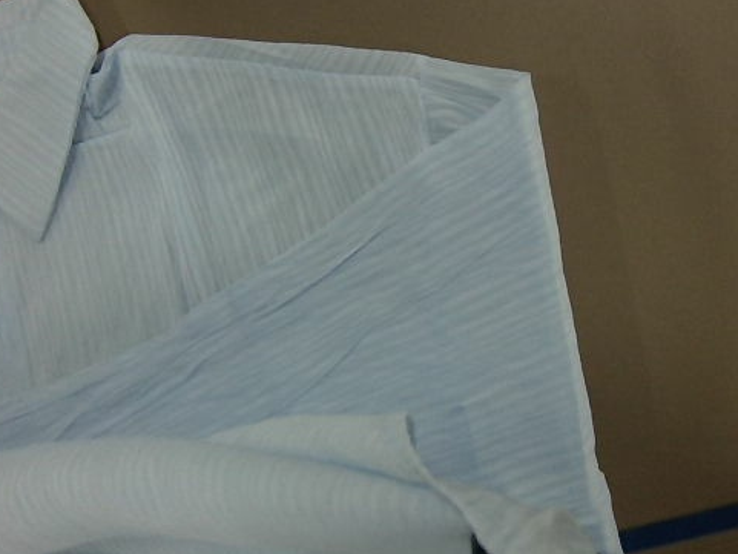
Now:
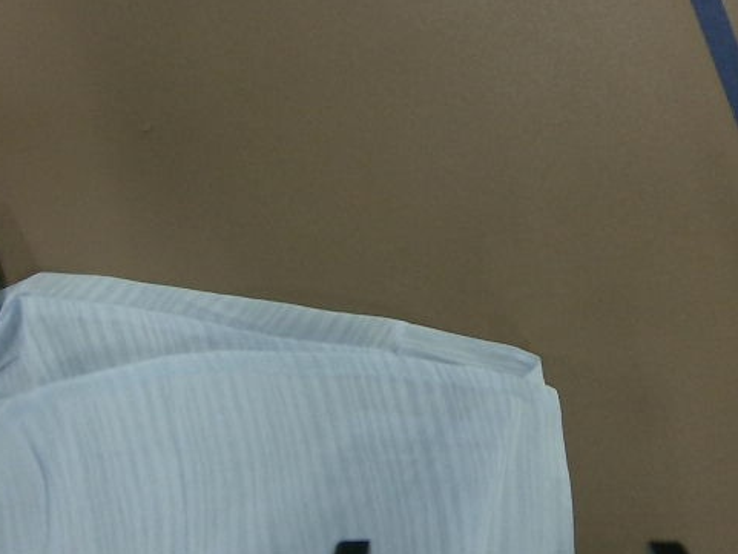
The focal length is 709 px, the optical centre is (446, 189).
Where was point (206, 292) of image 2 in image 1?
[265, 41]
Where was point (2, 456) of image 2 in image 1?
[112, 179]
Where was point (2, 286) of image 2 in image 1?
[101, 48]
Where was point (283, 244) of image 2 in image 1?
[324, 0]
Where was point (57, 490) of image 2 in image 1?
[157, 201]
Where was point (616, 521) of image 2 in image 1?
[595, 197]
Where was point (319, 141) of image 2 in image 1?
out of view
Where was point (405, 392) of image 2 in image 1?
[427, 108]
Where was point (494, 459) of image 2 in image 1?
[498, 149]
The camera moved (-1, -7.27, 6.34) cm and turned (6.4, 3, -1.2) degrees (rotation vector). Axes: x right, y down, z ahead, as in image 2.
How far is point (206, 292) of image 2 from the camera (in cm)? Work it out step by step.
In image 1: (265, 41)
Lens distortion: small
With the camera's turn undone = (265, 41) rotated by (-6.4, -3, 1.2) degrees = (231, 116)
Disparity in y = 116 − 292 = -176 px
Pixels from centre = 116 − 189 = -73 px
Depth = (focal length × move down − pixels from centre × move ahead) / disparity = (709 × (-7.27) − (-73) × 6.34) / (-176) = (-5154.43 − (-462.82)) / (-176) = -4691.61 / (-176) = 26.7 cm
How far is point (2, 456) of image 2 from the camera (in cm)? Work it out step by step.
In image 1: (112, 179)
Lens distortion: small
With the camera's turn undone = (112, 179) rotated by (-6.4, -3, 1.2) degrees = (63, 252)
Disparity in y = 252 − 456 = -204 px
Pixels from centre = 252 − 189 = 63 px
Depth = (focal length × move down − pixels from centre × move ahead) / disparity = (709 × (-7.27) − 63 × 6.34) / (-204) = (-5154.43 − 399.42) / (-204) = -5553.85 / (-204) = 27.2 cm
